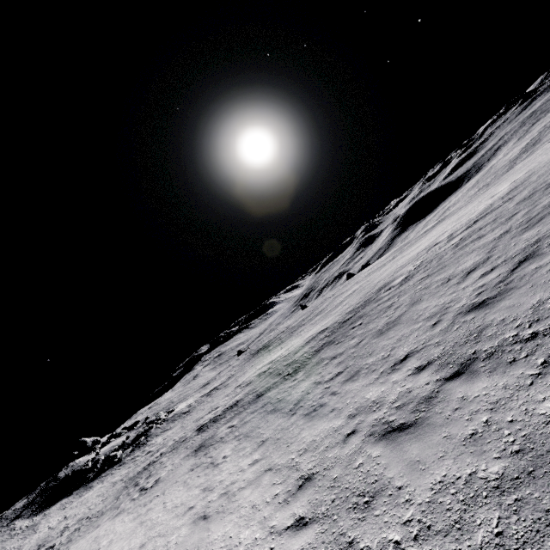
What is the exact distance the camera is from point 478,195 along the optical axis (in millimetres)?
24516

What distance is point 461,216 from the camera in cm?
1973

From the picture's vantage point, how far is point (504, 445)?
358cm

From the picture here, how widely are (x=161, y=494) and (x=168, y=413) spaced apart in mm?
35410

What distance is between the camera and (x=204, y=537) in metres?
6.38

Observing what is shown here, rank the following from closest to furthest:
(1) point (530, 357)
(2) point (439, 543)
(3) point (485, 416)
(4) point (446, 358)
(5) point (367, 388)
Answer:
(2) point (439, 543), (3) point (485, 416), (1) point (530, 357), (4) point (446, 358), (5) point (367, 388)

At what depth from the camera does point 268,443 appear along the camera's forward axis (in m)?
9.24

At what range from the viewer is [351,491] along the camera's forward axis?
4770 mm

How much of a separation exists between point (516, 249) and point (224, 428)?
1521 cm

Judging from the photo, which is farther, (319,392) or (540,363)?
(319,392)

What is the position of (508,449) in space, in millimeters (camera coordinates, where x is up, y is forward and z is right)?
(-2220, 3490, 2961)

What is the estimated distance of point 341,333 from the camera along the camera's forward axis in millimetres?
15594

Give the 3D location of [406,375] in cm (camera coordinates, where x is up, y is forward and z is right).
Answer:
(-250, 686, 327)

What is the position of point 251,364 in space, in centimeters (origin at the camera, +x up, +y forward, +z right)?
(-1129, 3456, -297)

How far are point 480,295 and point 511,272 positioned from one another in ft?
2.99

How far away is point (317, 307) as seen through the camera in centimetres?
3753

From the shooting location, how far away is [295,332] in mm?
32188

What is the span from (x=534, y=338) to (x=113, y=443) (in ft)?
163

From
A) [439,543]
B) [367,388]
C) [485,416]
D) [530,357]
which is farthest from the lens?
[367,388]

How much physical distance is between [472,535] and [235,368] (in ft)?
146

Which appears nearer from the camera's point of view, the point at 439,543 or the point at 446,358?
the point at 439,543

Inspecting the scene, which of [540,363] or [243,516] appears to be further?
[243,516]

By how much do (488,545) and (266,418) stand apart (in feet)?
32.2
